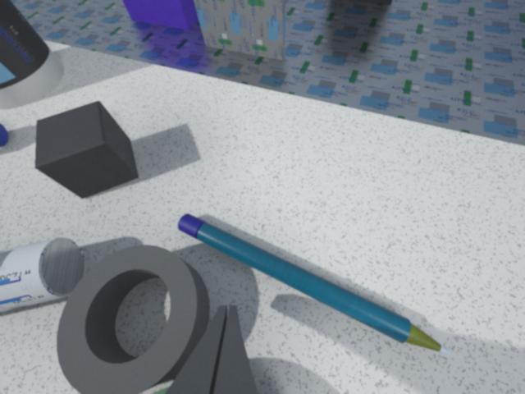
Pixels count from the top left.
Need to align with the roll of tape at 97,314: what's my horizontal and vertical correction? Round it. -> 2 inches left and 0 inches down, then it's aligned.
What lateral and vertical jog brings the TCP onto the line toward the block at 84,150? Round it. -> Slide 3 inches left and 2 inches up.
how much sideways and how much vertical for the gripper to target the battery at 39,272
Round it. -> I'd say 3 inches left and 0 inches up.
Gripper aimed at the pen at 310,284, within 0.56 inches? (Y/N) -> N
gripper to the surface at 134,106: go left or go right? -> Left, judging by the image.
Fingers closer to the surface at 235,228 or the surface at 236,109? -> It would be the surface at 235,228.
